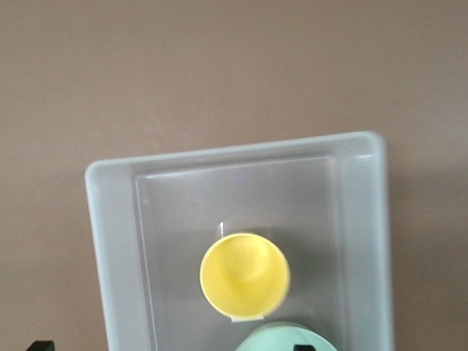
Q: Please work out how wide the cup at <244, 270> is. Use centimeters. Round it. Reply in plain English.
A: roughly 8 cm
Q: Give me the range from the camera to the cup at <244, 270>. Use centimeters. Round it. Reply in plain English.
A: 40 cm.
